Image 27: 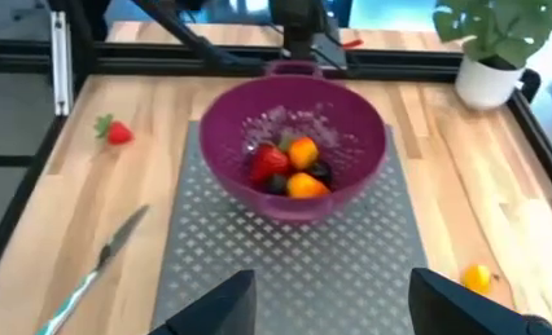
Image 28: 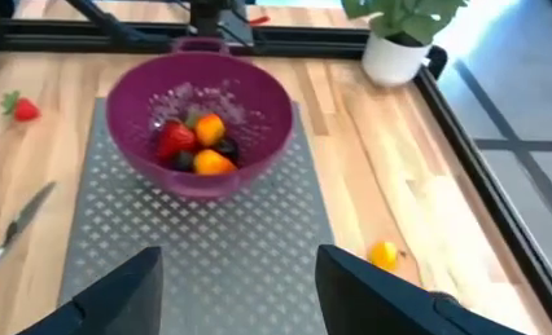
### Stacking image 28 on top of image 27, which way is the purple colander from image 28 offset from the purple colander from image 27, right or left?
Left.

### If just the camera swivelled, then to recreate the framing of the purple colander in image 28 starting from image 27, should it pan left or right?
Right.

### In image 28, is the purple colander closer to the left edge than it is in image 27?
Yes.

